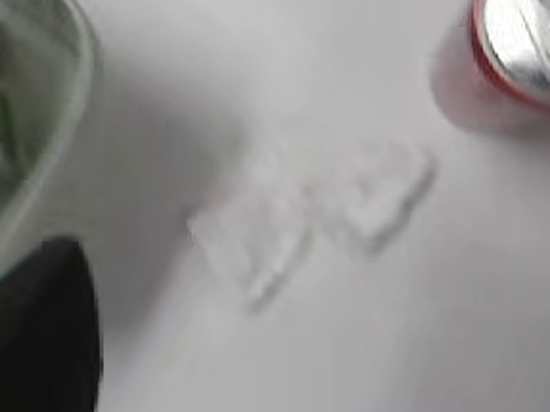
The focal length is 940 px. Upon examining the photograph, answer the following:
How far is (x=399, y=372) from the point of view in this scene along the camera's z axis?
40.7 cm

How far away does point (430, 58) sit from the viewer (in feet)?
1.318

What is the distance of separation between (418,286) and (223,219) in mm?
89

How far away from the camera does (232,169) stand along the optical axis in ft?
1.345

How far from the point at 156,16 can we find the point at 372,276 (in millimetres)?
147

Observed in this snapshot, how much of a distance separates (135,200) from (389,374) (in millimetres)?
132

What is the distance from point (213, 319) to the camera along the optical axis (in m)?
0.412

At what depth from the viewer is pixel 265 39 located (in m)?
0.408

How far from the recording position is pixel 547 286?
1.317 ft

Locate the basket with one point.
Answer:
(52, 18)

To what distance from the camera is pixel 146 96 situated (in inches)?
16.24

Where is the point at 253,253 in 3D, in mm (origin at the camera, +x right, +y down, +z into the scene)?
(-8, 19, 393)

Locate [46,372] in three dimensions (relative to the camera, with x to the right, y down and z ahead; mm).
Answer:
(-25, 18, 107)

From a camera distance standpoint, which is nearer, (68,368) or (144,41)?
(68,368)

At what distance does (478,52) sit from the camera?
11.62 inches

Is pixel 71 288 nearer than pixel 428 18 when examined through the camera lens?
Yes

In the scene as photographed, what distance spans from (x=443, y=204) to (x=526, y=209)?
3.6cm
